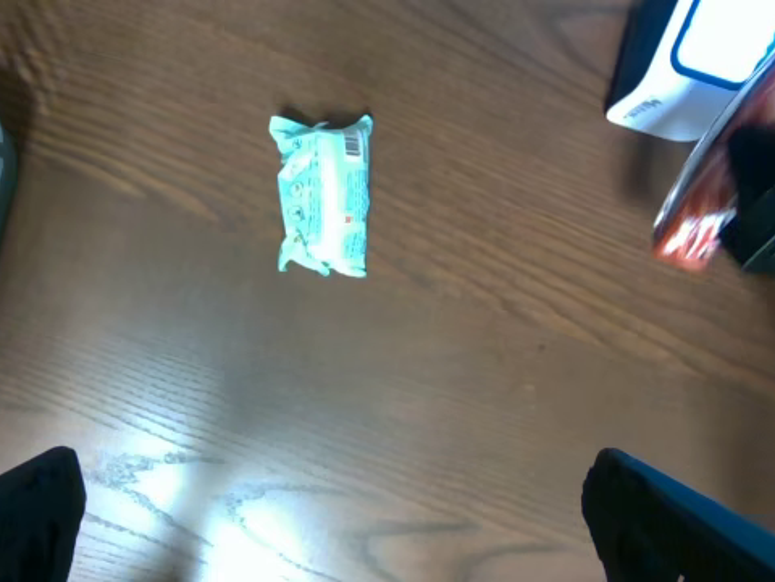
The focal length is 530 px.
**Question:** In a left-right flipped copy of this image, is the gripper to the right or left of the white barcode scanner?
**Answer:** right

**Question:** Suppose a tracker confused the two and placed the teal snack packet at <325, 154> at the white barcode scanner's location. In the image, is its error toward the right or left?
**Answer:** right

